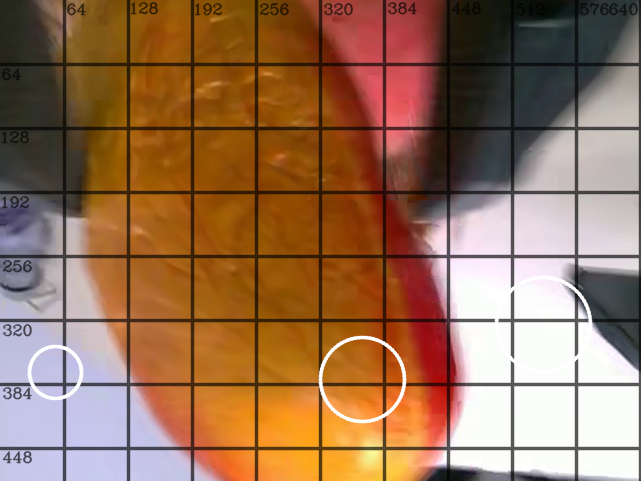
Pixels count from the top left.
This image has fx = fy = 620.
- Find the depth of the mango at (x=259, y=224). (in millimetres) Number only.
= 84
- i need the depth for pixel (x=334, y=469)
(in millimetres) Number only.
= 84
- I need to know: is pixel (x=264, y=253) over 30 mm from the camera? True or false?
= true
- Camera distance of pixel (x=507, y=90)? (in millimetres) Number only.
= 67
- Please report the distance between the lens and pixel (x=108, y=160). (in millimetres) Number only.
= 92
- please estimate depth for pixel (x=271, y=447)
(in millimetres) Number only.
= 85
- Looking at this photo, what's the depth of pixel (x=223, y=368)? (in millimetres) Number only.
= 85
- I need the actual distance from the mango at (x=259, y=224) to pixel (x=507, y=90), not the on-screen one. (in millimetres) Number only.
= 36
